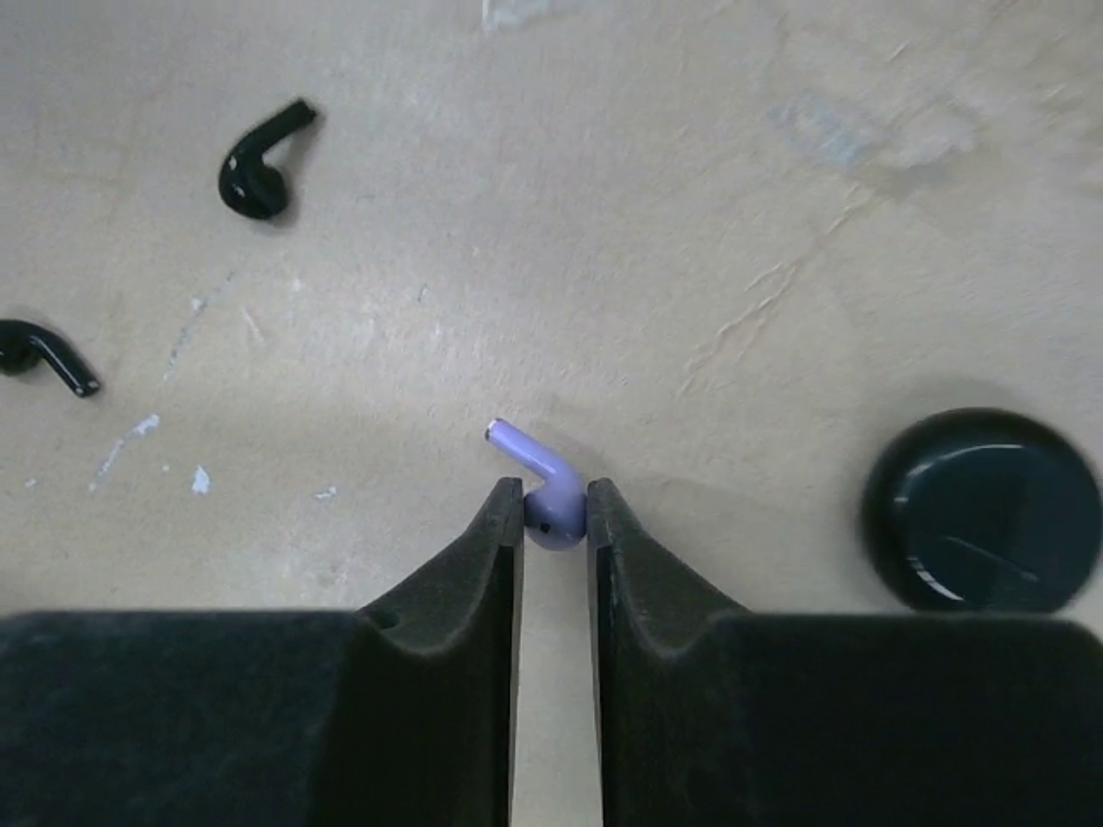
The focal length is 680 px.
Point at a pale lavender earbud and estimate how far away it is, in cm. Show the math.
Position in the image: (548, 491)
Endpoints: (522, 431), (572, 547)
Apparent size = √((572 - 522)² + (547 - 431)²) = 126 px
True size ≈ 3.1 cm
Distance = focal length × true size / apparent size = 680 × 3.1 / 126 = 16.7 cm
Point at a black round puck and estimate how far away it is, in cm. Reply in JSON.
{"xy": [983, 507], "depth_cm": 14.1}
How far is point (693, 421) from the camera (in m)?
0.17
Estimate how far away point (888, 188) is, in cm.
15.6
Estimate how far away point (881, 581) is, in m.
0.16
